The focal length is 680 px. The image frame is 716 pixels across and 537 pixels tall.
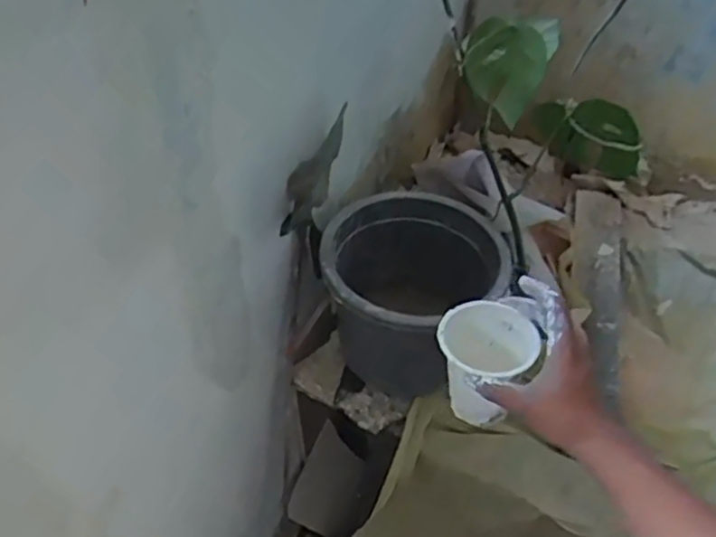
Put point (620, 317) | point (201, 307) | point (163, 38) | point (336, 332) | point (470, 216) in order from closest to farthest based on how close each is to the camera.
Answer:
point (163, 38), point (201, 307), point (470, 216), point (336, 332), point (620, 317)

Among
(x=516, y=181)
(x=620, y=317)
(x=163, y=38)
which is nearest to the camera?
(x=163, y=38)

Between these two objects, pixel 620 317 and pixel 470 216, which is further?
pixel 620 317

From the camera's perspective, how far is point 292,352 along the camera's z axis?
3.975 feet

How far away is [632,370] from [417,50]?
767 millimetres

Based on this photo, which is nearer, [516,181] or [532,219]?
[532,219]

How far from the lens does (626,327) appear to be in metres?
1.412

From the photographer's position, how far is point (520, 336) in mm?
638

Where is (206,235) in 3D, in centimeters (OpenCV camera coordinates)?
(-19.8, -4.3, 88.5)

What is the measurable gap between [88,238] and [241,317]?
1.234 ft

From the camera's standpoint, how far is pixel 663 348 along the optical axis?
1.390 metres

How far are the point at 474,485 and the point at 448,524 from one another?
142 mm

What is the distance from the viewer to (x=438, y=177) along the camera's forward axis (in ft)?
4.356

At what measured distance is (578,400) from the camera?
1.885 feet

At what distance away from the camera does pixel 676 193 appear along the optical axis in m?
1.450

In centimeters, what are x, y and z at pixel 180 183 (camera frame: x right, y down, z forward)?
(-20.9, -9.9, 79.5)

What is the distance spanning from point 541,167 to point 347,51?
0.607 meters

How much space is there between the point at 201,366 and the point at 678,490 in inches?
26.06

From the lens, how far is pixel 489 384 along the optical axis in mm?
584

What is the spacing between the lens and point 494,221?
1.167m

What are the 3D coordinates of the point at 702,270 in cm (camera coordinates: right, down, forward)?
(70.4, 0.5, 137.9)

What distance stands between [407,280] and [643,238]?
0.556 m

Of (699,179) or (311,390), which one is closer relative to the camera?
(311,390)
